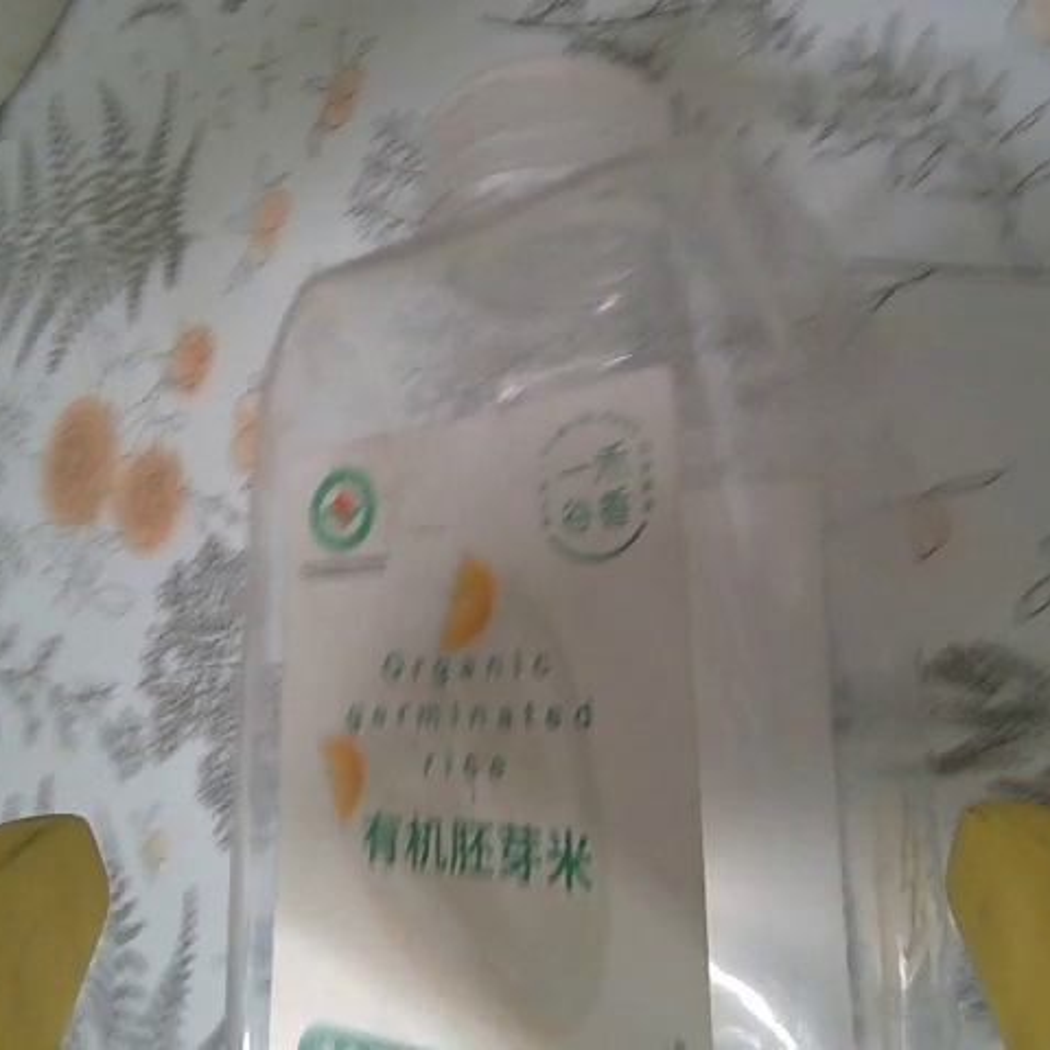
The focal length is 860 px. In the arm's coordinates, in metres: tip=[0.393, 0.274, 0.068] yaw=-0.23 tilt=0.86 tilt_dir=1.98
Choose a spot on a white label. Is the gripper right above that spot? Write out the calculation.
White label: at (493, 858)
Spot straight below the gripper: (526, 849)
Offset right in the picture ≈ -0.005 m
Offset up in the picture ≈ -0.001 m
Picture right, in the arm's axes = (cos(yaw), sin(yaw)) = (cos(-0.23), sin(-0.23)) = (0.974, -0.228)
Picture up, in the arm's axes = (-sin(yaw), cos(yaw)) = (0.228, 0.974)
Move = offset right * picture right + offset up * picture up = -0.005 * (0.974, -0.228) + (-0.001) * (0.228, 0.974) = (-0.005, 0.000) m
New position = tip + move = (0.393, 0.274) + (-0.005, 0.000) = (0.388, 0.274) m
Length of the move = sqrt((-0.005)^2 + 0.000^2) = 0.005 m
Lined up (within 0.02 m)? 0.005 < 0.02, so yes
